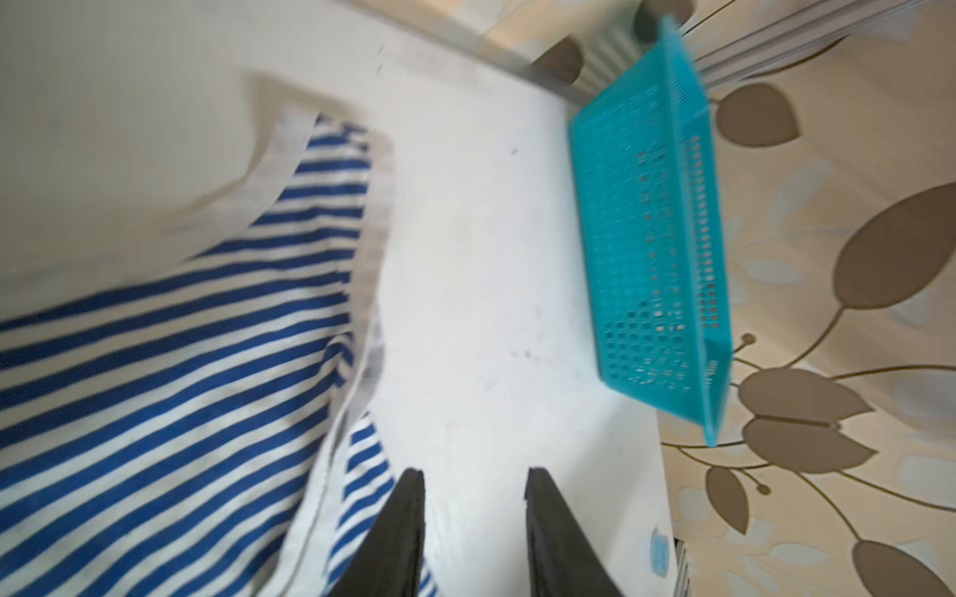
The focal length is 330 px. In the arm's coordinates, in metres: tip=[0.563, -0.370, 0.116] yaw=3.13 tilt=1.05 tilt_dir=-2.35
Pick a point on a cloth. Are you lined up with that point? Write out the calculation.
Cloth: at (184, 349)
Going straight down, the gripper lands at: (331, 444)
Offset right in the image ≈ -0.055 m
Offset up in the image ≈ 0.036 m
Image right, in the arm's axes = (cos(yaw), sin(yaw)) = (cos(3.13), sin(3.13)) = (-1.000, 0.012)
Image up, in the arm's axes = (-sin(yaw), cos(yaw)) = (-0.012, -1.000)
Move = offset right × image right + offset up × image up = -0.055 × (-1.000, 0.012) + 0.036 × (-0.012, -1.000) = (0.055, -0.037) m
Goal = tip + move = (0.563, -0.370) + (0.055, -0.037) = (0.618, -0.407) m
Distance to move = √(0.055² + (-0.037)²) = 0.066 m
Lined up (within 0.02 m)? 0.066 ≥ 0.02, so no
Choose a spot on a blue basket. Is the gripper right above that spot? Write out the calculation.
Blue basket: at (642, 144)
Going straight down, the gripper lands at: (331, 444)
Offset right in the image ≈ 0.212 m
Offset up in the image ≈ 0.210 m
Image right, in the arm's axes = (cos(yaw), sin(yaw)) = (cos(3.13), sin(3.13)) = (-1.000, 0.012)
Image up, in the arm's axes = (-sin(yaw), cos(yaw)) = (-0.012, -1.000)
Move = offset right × image right + offset up × image up = 0.212 × (-1.000, 0.012) + 0.210 × (-0.012, -1.000) = (-0.215, -0.207) m
Goal = tip + move = (0.563, -0.370) + (-0.215, -0.207) = (0.348, -0.577) m
Distance to move = √((-0.215)² + (-0.207)²) = 0.298 m
Lined up (within 0.02 m)? 0.298 ≥ 0.02, so no
